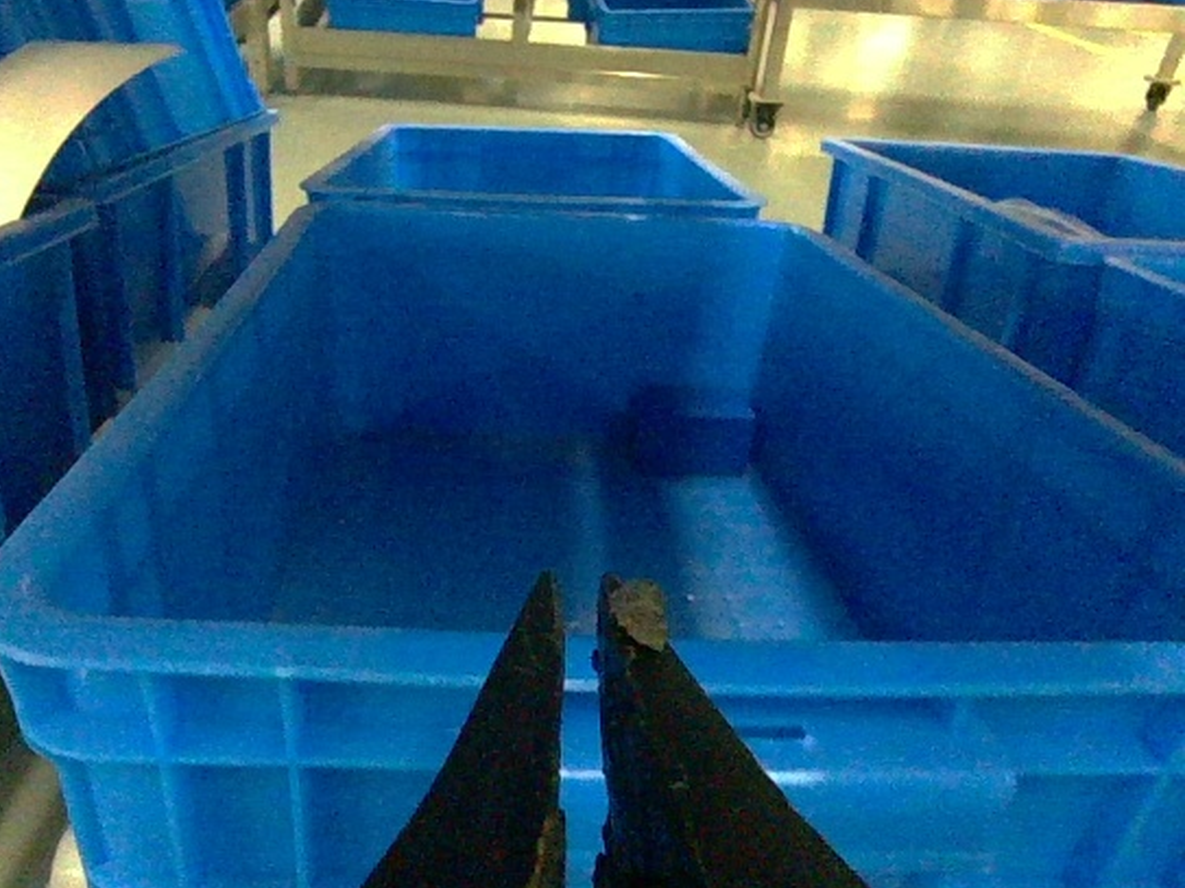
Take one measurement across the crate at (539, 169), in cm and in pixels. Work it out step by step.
True size: about 32.2 cm
Edges: (333, 163), (730, 176)
Size in the image = sqrt((730 - 333)^2 + (176 - 163)^2) = 397 px
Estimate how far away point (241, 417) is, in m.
0.35
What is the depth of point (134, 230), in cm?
63.4
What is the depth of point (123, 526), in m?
0.23
